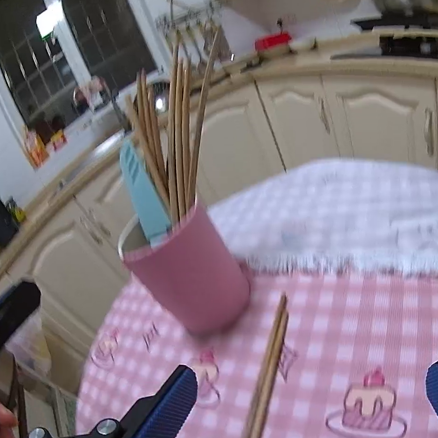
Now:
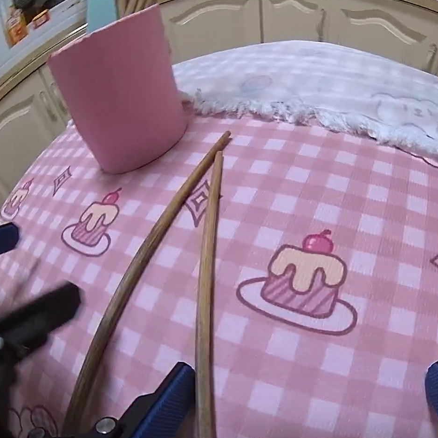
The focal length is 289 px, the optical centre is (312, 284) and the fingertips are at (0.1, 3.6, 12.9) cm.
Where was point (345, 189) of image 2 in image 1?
[386, 329]
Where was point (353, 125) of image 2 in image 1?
[382, 265]
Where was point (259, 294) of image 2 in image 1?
[341, 423]
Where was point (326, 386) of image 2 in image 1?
out of view
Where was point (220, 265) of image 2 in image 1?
[310, 406]
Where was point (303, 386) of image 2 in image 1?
out of view
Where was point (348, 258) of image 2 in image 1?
[396, 385]
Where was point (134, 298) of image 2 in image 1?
out of view
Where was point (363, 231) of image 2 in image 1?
[403, 361]
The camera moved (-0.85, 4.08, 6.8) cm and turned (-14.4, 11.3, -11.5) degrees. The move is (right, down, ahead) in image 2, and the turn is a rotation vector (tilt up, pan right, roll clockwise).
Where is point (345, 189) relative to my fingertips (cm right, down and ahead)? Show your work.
Match in image 1: (386, 329)
Lens distortion: too large to triangulate
Depth by eye ≈ 15.9 cm
Right of the camera ≈ 1.9 cm
Down from the camera ≈ -5.4 cm
Offset = (right, down, depth) − fingertips = (1.9, -5.4, 15.9) − (0.1, 3.6, 12.9) = (1.8, -9.0, 3.0) cm
Would the fingertips close on that exact spot? no
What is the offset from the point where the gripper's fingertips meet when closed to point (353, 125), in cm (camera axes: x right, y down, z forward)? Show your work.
Match in image 1: (382, 265)
Lens distortion: too large to triangulate
Depth by eye ≈ 18.2 cm
Right of the camera ≈ 2.9 cm
Down from the camera ≈ -11.3 cm
Offset = (right, down, depth) − fingertips = (2.9, -11.3, 18.2) − (0.1, 3.6, 12.9) = (2.8, -14.9, 5.3) cm
Would the fingertips close on that exact spot? no
